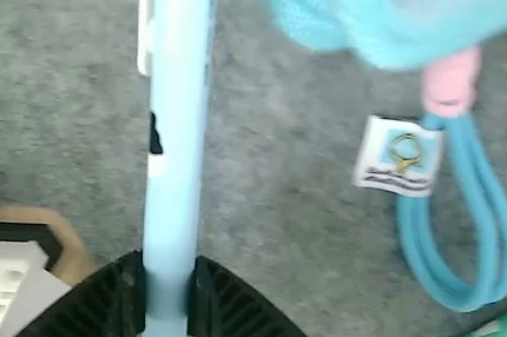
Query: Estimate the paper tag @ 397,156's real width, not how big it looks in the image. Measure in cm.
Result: 3.2 cm
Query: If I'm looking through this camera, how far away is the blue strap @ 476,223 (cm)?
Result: 21.3 cm
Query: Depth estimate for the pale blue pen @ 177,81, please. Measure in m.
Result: 0.107 m
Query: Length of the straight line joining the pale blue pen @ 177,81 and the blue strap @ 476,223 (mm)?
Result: 159 mm
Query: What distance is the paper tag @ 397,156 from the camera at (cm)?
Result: 20.2 cm
